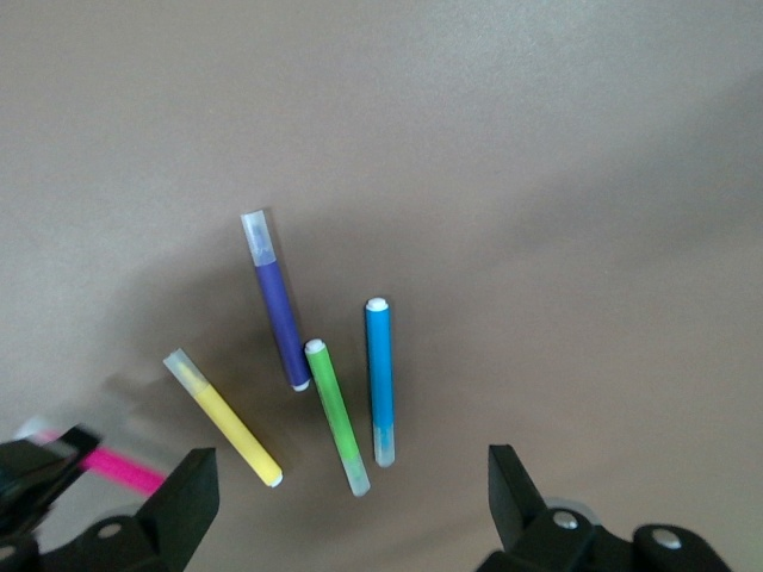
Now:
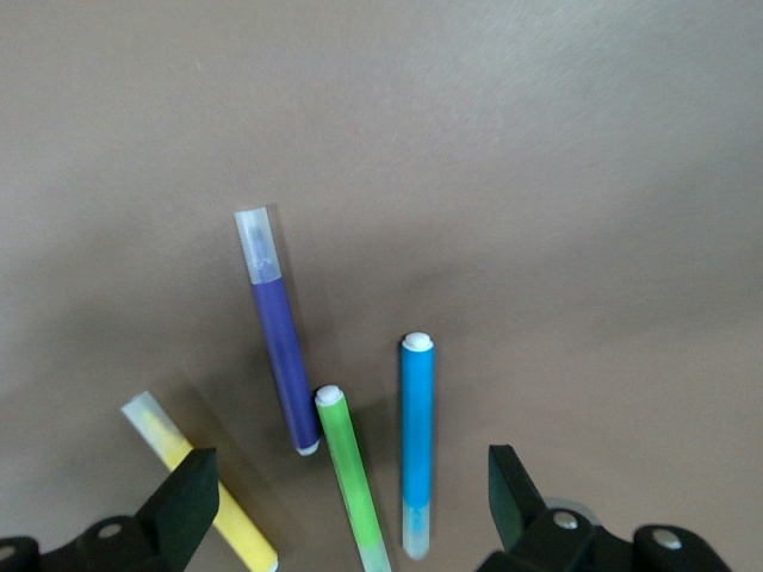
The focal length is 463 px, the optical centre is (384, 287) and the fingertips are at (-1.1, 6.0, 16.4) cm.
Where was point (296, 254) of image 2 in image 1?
[286, 243]
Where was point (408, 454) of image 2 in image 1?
[374, 388]
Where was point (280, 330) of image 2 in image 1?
[276, 300]
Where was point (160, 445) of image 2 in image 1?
[191, 388]
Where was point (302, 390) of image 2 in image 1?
[294, 343]
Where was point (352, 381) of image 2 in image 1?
[331, 335]
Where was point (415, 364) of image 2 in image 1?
[376, 321]
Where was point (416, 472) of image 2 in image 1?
[381, 401]
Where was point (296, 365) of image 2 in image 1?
[289, 325]
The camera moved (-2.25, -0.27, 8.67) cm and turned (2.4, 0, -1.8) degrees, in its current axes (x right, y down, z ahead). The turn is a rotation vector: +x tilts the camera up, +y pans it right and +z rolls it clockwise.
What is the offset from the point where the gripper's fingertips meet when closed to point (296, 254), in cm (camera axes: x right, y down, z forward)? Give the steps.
In image 1: (286, 243)
Lens distortion: small
Corrected for the turn = (286, 243) rotated by (-2.4, 0, 1.8) degrees = (287, 259)
Disparity in x = 287 - 296 = -9 px, too small to triangulate
Estimated depth ≈ 23.0 cm
Right of the camera = (x - centre x) × depth / focal length = (296 - 384) × 23.0 / 463 = -4.4 cm
Down from the camera = (y - centre y) × depth / focal length = (254 - 287) × 23.0 / 463 = -1.6 cm
Offset = (right, down, depth) - fingertips = (-4.4, -1.6, 23.0) - (-1.1, 6.0, 16.4) = (-3.3, -7.6, 6.6) cm
Between the fingers? no
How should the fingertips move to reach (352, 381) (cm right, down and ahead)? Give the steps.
In image 1: (331, 335)
Lens distortion: small
Corrected for the turn = (331, 335) rotated by (-2.4, 0, 1.8) degrees = (329, 353)
Disparity in y = 353 - 381 = -28 px
Pixels from centre = 353 - 287 = 66 px
Depth = (focal length × move down - pixels from centre × move ahead) / disparity = (463 × (-0.27) - 66 × 8.67) / (-28) = (-125.01 - 572.22) / (-28) = -697.23 / (-28) = 24.9 cm
Right of the camera = (x - centre x) × depth / focal length = (352 - 384) × 24.9 / 463 = -1.7 cm
Down from the camera = (y - centre y) × depth / focal length = (381 - 287) × 24.9 / 463 = 5.1 cm
Offset = (right, down, depth) - fingertips = (-1.7, 5.1, 24.9) - (-1.1, 6.0, 16.4) = (-0.6, -0.9, 8.5) cm
Between the fingers? no
